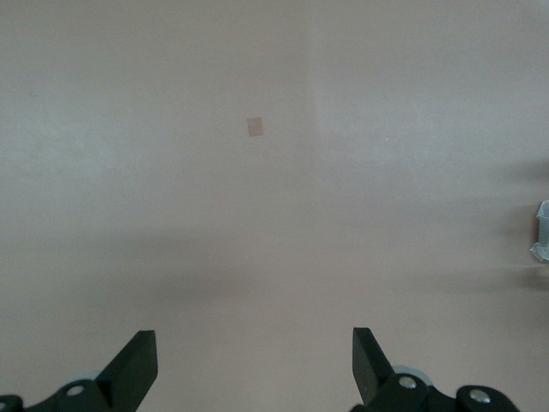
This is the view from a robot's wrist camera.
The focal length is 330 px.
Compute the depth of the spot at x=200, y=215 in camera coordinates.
about 562mm
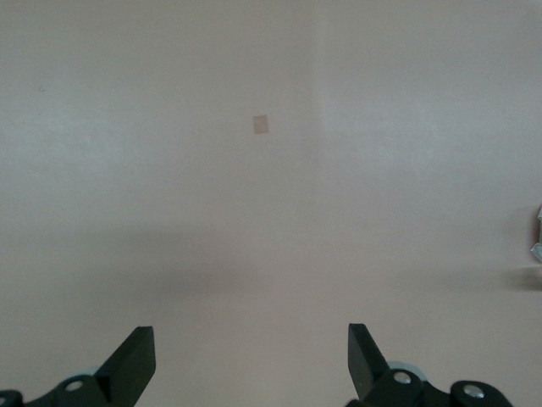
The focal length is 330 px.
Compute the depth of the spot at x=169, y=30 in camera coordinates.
about 533mm
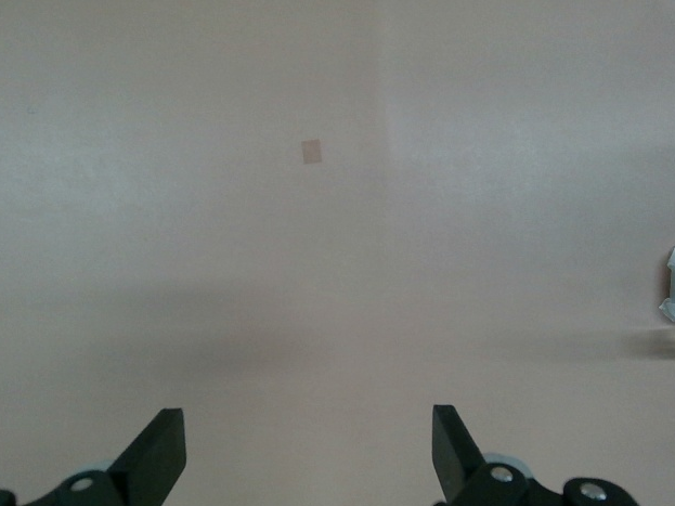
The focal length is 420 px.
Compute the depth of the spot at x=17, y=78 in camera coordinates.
about 543mm
